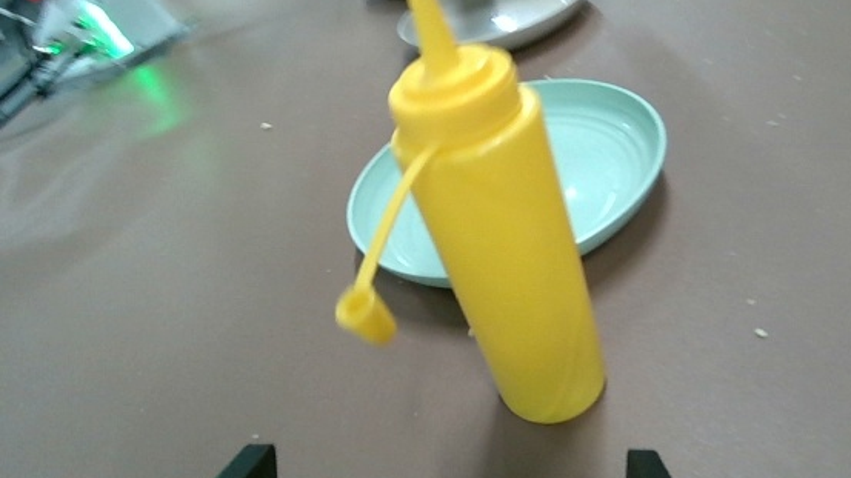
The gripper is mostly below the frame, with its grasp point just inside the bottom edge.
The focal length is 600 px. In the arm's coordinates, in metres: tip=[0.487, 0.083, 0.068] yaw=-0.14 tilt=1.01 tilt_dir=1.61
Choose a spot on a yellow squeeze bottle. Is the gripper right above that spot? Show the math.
Yellow squeeze bottle: at (470, 146)
Going straight down, the gripper lands at: (457, 461)
Gap right in the image ≈ 0.023 m
Gap up in the image ≈ 0.058 m
Image right, in the arm's axes = (cos(yaw), sin(yaw)) = (cos(-0.14), sin(-0.14)) = (0.990, -0.140)
Image up, in the arm's axes = (-sin(yaw), cos(yaw)) = (0.140, 0.990)
Move = gap right × image right + gap up × image up = 0.023 × (0.990, -0.140) + 0.058 × (0.140, 0.990) = (0.031, 0.054) m
Goal = tip + move = (0.487, 0.083) + (0.031, 0.054) = (0.518, 0.137) m
Distance to move = √(0.031² + 0.054²) = 0.062 m
Lined up (within 0.02 m)? 0.062 ≥ 0.02, so no
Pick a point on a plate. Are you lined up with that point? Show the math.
Plate: at (607, 134)
Going straight down, the gripper lands at: (457, 461)
Gap right in the image ≈ 0.071 m
Gap up in the image ≈ 0.251 m
Image right, in the arm's axes = (cos(yaw), sin(yaw)) = (cos(-0.14), sin(-0.14)) = (0.990, -0.140)
Image up, in the arm's axes = (-sin(yaw), cos(yaw)) = (0.140, 0.990)
Move = gap right × image right + gap up × image up = 0.071 × (0.990, -0.140) + 0.251 × (0.140, 0.990) = (0.105, 0.239) m
Goal = tip + move = (0.487, 0.083) + (0.105, 0.239) = (0.592, 0.322) m
Distance to move = √(0.105² + 0.239²) = 0.261 m
Lined up (within 0.02 m)? 0.261 ≥ 0.02, so no
